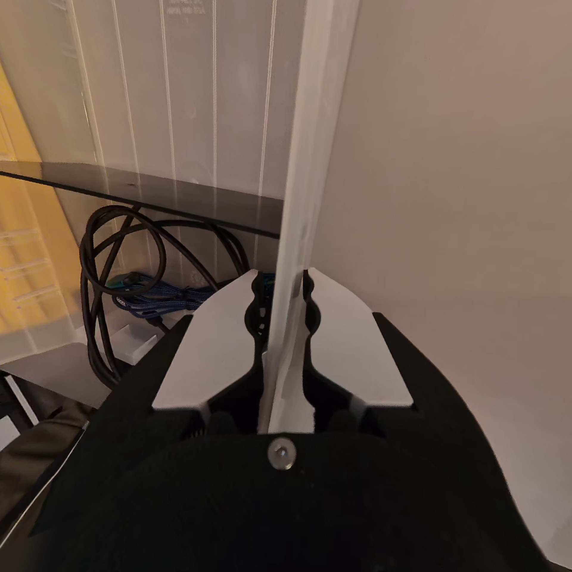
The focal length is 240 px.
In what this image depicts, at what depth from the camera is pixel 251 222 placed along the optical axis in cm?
10.9

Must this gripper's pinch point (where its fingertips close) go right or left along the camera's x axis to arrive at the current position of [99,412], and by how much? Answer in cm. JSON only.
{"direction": "left", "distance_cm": 4.7}

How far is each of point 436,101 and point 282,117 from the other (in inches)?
3.11

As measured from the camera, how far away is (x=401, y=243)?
0.146 m

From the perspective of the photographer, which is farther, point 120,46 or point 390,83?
point 120,46

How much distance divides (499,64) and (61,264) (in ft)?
1.131

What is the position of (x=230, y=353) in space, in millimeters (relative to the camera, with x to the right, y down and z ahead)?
(-18, 22, 78)

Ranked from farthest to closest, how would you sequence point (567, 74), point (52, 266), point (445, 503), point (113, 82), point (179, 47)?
1. point (52, 266)
2. point (113, 82)
3. point (179, 47)
4. point (567, 74)
5. point (445, 503)

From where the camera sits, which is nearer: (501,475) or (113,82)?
(501,475)

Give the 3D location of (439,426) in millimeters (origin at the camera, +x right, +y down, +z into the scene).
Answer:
(37, 34, 58)

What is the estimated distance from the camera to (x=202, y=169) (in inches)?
6.61

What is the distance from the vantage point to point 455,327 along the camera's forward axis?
0.155 metres

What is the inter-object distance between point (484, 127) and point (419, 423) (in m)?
0.136

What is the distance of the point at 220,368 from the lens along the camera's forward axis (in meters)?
0.073

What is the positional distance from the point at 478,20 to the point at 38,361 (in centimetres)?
61.4

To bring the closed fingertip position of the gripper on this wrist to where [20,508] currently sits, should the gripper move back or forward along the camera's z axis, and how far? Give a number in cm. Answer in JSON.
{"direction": "forward", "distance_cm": 19.8}

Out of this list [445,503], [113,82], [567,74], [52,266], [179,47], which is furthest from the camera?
[52,266]

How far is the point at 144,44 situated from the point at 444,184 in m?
0.197

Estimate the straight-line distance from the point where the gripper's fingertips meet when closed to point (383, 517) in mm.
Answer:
115

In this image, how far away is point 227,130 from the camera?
152 millimetres

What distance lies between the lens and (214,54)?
0.451 ft

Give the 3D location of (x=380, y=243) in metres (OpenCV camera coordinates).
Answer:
(0.059, -0.026, 0.149)

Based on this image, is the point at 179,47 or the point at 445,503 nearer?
the point at 445,503

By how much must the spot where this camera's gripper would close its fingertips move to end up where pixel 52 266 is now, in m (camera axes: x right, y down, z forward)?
(-0.220, -0.012, 0.082)

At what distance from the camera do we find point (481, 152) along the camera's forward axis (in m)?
0.117

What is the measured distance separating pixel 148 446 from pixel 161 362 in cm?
2.5

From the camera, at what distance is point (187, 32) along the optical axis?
137 millimetres
